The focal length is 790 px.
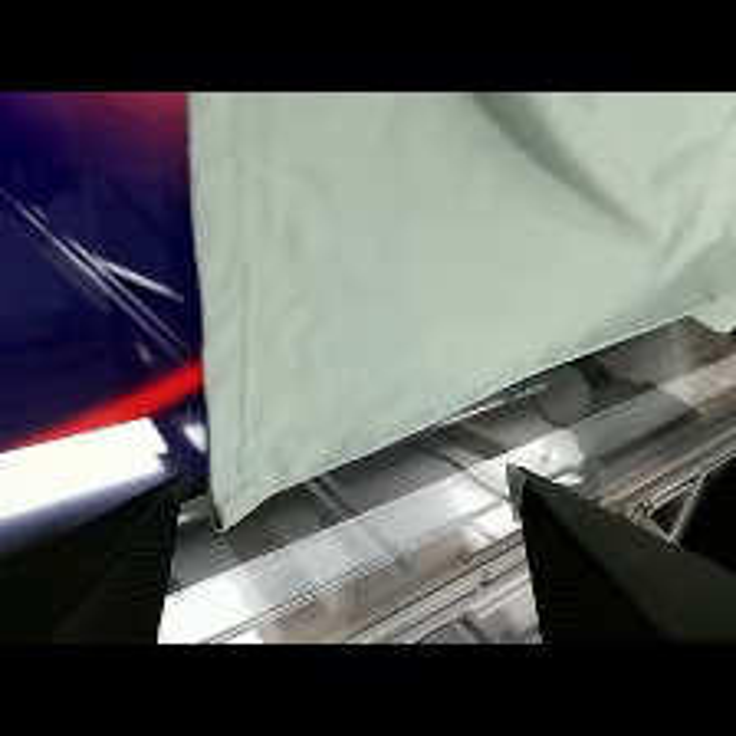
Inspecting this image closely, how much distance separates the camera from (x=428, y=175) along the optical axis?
0.284 metres

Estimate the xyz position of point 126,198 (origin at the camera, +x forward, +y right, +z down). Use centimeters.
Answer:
(21.7, -5.9, -5.0)

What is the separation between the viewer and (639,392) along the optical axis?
1.656ft

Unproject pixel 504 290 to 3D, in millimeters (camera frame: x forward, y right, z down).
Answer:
(355, 72, -40)

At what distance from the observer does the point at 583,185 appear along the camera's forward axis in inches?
13.68

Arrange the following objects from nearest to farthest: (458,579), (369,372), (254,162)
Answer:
(254,162) < (369,372) < (458,579)

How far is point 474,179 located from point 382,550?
18.6cm

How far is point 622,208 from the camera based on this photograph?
0.380 m

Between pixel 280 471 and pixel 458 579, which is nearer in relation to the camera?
pixel 280 471

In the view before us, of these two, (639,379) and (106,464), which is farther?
(639,379)

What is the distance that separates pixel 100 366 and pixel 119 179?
0.057m

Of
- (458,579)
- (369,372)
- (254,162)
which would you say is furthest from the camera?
(458,579)

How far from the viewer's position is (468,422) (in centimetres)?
39.5

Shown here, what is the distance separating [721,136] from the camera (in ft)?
1.321

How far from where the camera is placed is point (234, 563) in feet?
1.059

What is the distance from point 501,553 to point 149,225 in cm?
34.0

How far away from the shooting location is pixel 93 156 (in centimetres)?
20.5

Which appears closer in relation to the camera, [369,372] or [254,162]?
[254,162]

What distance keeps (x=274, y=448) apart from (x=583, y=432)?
23.8cm

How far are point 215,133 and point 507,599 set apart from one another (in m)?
0.380

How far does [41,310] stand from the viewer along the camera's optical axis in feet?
0.710

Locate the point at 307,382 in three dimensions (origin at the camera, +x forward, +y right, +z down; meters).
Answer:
(0.301, -0.014, 0.001)

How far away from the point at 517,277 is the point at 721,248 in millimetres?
196
